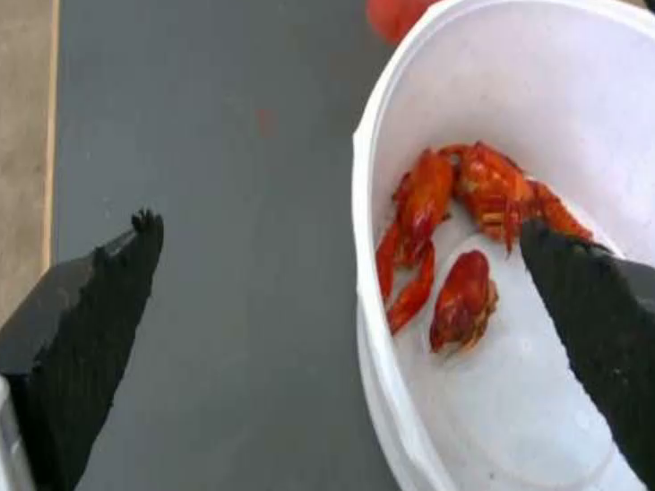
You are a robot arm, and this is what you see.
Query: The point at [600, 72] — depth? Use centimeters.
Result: 23.8 centimeters
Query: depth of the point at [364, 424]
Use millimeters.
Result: 220 millimeters
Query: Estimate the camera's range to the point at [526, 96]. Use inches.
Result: 9.9 inches
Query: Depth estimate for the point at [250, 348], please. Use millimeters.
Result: 223 millimeters
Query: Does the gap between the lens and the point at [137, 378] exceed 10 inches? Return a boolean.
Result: false
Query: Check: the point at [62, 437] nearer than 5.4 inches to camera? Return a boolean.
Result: true
